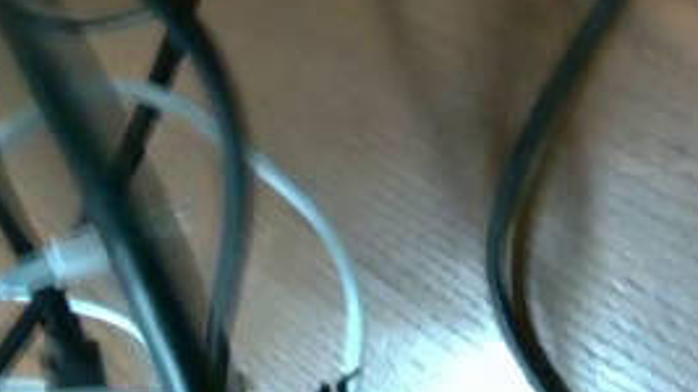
Operator: Is pixel column 613, row 113 farther from the camera than pixel column 69, row 246, or is it the other way around?
Robot: I'd go with pixel column 69, row 246.
Operator: dist pixel column 364, row 165 to pixel column 584, row 220 in centimeters?
Robot: Roughly 5.9cm.
Operator: Is it pixel column 584, row 220 or pixel column 325, row 372 that's farther from the camera?
Robot: Pixel column 325, row 372 is the farther one.
Operator: Distance of pixel column 613, row 113 relative to pixel column 440, row 134 in centimeters?
Robot: I get 4.2cm.
Operator: Depth reading at pixel column 69, row 233 in centimeters?
Robot: 29.3cm, roughly.
Operator: What's the distance to pixel column 440, row 134 from the camera position in centimeters?
Robot: About 21.9cm.
Operator: How much is the distance from pixel column 69, row 233 to pixel column 69, row 246 in centimeters?
Robot: That's roughly 0.5cm.
Operator: Does pixel column 364, row 165 fall at a range of less than 10cm from the camera? (yes/no)
Robot: no
